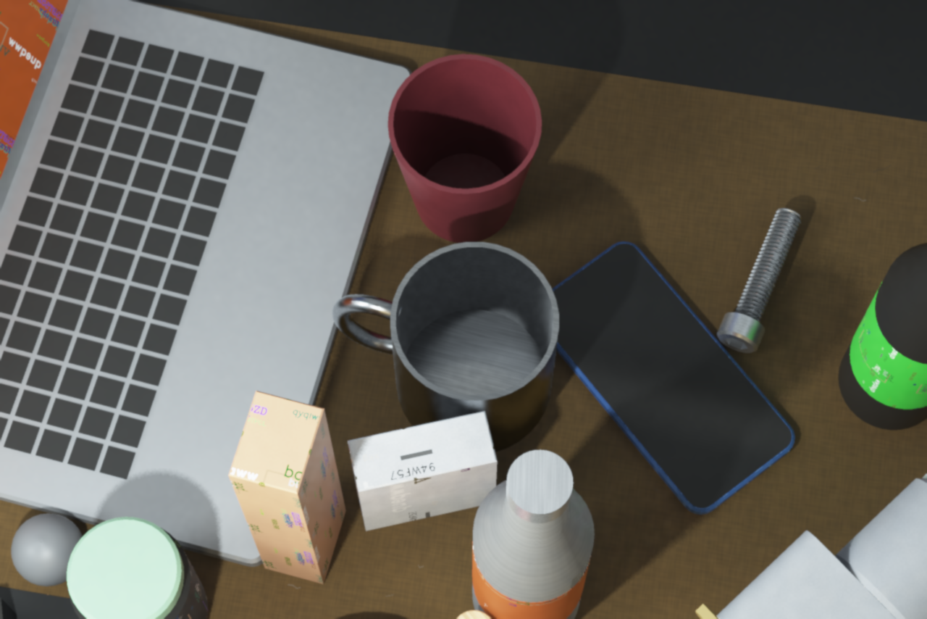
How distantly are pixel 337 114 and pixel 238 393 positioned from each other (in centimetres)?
18.3

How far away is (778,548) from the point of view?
45.90 inches

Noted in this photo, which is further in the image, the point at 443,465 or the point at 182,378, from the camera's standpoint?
the point at 182,378

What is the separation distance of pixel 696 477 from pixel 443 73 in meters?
0.268

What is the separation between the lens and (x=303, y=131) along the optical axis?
1242 mm

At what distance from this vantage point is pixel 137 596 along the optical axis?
41.42 inches

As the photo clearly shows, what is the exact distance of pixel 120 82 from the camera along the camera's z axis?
1.252 metres

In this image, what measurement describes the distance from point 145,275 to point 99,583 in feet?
0.727

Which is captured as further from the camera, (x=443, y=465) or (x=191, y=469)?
(x=191, y=469)

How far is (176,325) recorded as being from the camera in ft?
3.935

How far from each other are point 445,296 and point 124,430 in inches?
7.72

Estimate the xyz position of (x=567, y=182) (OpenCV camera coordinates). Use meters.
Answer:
(0.062, -0.076, 1.244)

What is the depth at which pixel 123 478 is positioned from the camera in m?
1.167

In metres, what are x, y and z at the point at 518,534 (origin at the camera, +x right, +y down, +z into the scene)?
(0.026, 0.106, 0.979)

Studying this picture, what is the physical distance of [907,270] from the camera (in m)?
1.052

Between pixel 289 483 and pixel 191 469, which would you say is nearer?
pixel 289 483

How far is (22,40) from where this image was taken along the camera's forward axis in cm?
123.2

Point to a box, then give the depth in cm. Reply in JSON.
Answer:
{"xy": [289, 485], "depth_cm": 98.0}
